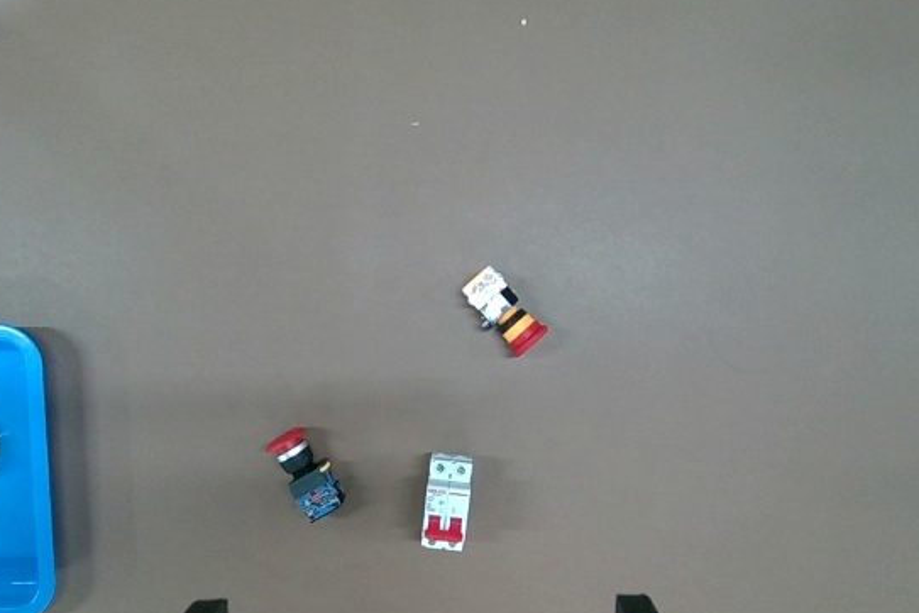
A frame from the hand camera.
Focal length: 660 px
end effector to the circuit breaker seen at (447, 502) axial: 357 mm
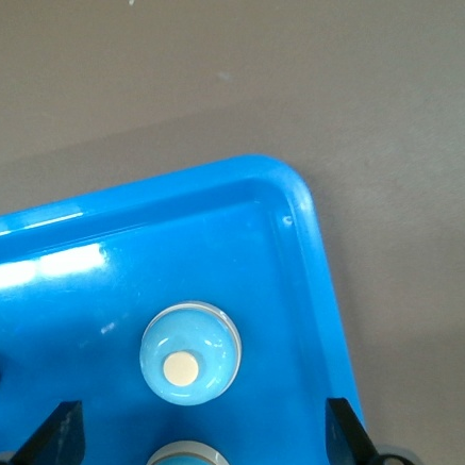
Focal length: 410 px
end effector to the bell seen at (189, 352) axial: 69 mm
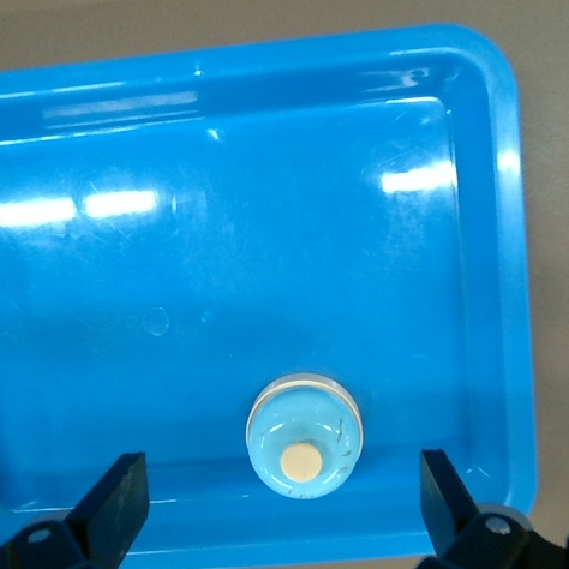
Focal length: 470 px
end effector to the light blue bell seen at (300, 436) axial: 61 mm
